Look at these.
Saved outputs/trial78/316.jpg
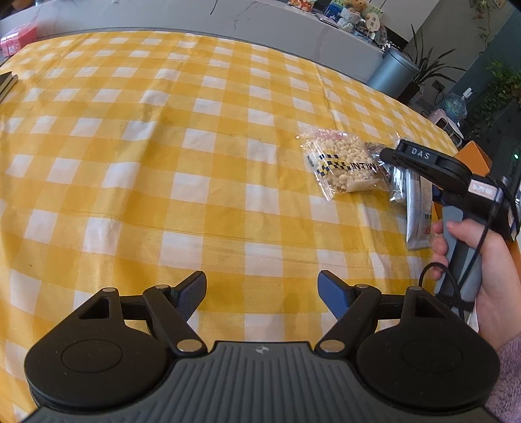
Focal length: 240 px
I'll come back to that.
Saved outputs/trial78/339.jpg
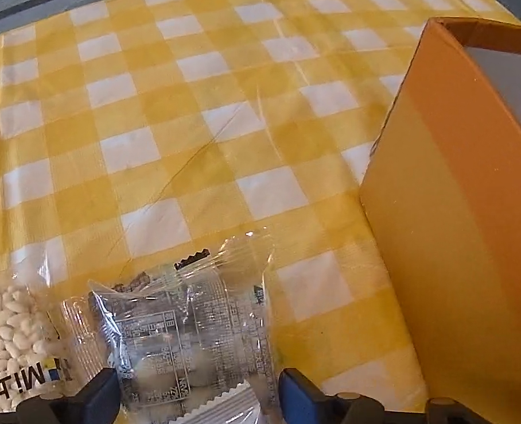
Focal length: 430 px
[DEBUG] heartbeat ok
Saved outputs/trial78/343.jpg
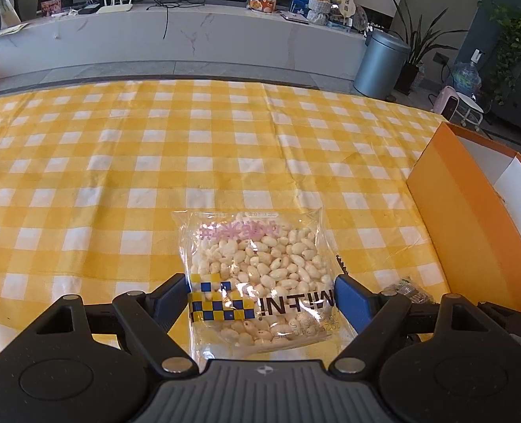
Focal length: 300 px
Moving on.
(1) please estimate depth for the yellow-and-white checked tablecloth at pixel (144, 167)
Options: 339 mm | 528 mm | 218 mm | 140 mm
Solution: 339 mm
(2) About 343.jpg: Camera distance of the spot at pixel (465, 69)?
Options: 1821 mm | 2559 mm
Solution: 1821 mm
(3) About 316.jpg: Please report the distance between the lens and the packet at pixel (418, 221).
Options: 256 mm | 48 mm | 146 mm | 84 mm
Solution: 256 mm
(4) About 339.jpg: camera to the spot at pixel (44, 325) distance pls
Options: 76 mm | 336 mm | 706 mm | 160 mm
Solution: 160 mm
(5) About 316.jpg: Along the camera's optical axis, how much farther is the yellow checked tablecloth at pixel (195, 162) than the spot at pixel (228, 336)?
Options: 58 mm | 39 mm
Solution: 58 mm
